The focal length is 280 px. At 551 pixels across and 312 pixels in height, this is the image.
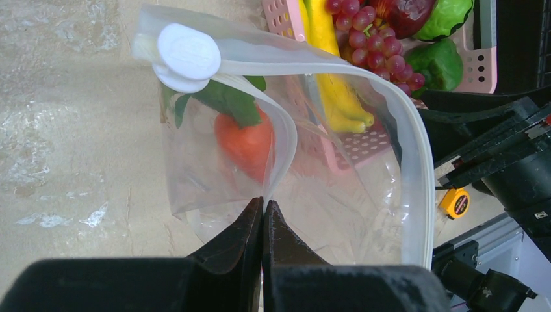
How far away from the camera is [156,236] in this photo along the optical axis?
31.8 centimetres

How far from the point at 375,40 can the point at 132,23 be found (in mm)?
246

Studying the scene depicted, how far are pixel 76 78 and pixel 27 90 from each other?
3.9 centimetres

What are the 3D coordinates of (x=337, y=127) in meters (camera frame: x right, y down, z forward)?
(0.066, -0.034, 0.320)

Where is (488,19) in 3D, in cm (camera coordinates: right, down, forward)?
(27.4, -18.1, 36.4)

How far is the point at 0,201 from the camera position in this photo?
25.2 centimetres

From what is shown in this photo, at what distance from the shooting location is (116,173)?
0.942ft

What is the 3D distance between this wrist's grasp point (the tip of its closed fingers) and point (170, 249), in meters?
0.23

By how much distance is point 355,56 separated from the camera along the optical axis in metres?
0.31

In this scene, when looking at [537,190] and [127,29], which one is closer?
[537,190]

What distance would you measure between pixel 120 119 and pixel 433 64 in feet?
1.24

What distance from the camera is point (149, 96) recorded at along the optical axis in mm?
285

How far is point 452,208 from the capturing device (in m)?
0.53

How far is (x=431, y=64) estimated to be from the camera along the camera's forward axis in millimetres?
365

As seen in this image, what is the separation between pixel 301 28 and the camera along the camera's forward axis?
9.86 inches

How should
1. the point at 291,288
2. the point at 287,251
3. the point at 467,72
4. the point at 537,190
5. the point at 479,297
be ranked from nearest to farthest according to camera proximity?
the point at 291,288 → the point at 287,251 → the point at 537,190 → the point at 467,72 → the point at 479,297

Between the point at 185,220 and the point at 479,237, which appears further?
the point at 479,237

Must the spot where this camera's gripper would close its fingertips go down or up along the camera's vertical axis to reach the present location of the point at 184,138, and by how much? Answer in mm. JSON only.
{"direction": "up", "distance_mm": 45}

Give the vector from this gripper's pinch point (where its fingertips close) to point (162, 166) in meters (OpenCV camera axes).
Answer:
(-0.120, -0.015, 0.157)

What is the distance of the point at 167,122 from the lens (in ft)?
0.97

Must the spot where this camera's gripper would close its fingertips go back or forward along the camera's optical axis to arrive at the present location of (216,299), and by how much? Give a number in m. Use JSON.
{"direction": "back", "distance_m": 0.102}

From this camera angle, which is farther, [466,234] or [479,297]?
[466,234]

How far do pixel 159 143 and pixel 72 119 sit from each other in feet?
0.26

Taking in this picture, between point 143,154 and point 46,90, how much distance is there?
9.8 cm

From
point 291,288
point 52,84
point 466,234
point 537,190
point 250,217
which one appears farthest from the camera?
point 466,234

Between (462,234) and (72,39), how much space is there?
726 mm

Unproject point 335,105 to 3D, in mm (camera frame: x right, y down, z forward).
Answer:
(61, -56, 305)
